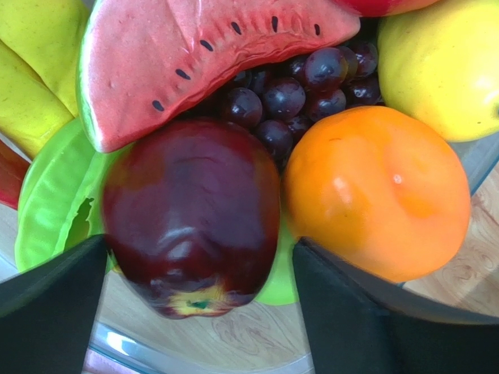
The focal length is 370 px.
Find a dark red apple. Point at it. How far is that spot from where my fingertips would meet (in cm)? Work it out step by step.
Where the fingertips would meet: at (196, 242), depth: about 14.9 cm
Dark red apple: at (194, 221), depth: about 11.5 cm
Ahead = object depth - fingertip depth = 11.5 - 14.9 = -3.4 cm
Right of the fingertips: about -0.1 cm
Down from the fingertips: about -1.1 cm
Straight-line distance = sqrt(ahead^2 + right^2 + down^2) = sqrt((-3.4)^2 + (-0.1)^2 + (-1.1)^2) = 3.6 cm
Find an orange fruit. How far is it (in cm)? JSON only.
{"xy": [377, 189], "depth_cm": 14.0}
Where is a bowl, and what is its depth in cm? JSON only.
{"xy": [198, 355], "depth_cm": 20.4}
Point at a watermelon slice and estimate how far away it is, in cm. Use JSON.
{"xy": [198, 58], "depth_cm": 14.5}
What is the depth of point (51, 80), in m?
0.164
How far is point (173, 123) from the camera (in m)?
0.145
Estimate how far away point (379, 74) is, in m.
0.198
